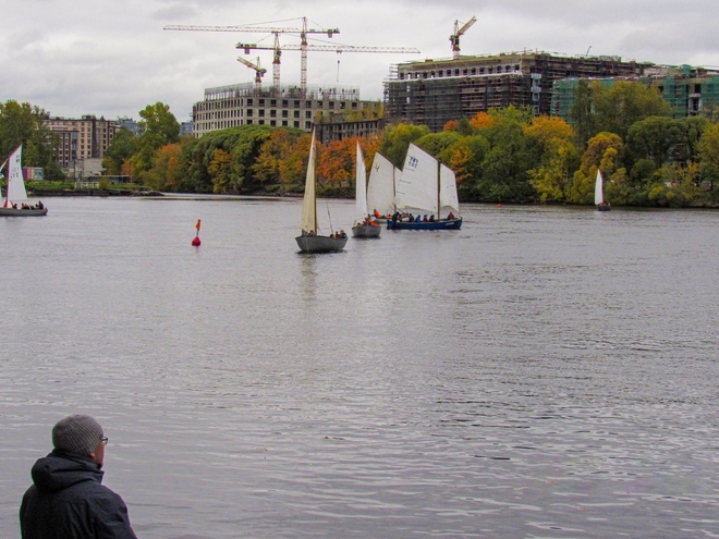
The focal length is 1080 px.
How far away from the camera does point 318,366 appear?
2752cm

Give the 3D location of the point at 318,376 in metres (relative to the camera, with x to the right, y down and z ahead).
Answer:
(-0.99, 2.58, 26.06)

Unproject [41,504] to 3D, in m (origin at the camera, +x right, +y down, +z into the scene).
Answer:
(-2.41, 1.79, 8.18)

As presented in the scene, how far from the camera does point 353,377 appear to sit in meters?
26.0

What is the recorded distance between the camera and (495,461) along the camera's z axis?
18311 millimetres

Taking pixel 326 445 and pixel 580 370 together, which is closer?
pixel 326 445

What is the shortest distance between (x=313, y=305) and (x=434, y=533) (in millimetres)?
26974

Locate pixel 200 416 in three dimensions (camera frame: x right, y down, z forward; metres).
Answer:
(-3.12, 2.90, 21.24)

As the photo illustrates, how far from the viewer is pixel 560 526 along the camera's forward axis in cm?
1499

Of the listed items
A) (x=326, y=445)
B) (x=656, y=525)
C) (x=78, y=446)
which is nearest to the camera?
(x=78, y=446)

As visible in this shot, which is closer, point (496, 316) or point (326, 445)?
point (326, 445)

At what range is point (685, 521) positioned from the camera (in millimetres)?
15427

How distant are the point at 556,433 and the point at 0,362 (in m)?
14.7

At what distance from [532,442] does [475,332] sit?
569 inches

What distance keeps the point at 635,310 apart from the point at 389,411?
20796 mm

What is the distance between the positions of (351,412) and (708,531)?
28.3 feet

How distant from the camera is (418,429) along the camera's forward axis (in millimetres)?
20468

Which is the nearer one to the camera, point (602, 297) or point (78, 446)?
point (78, 446)

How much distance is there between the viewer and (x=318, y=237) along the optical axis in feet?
221

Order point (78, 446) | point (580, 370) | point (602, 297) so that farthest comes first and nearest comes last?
point (602, 297), point (580, 370), point (78, 446)

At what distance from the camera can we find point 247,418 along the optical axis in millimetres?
21095

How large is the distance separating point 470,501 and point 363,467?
229 cm

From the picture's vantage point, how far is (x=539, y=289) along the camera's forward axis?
48.2 meters
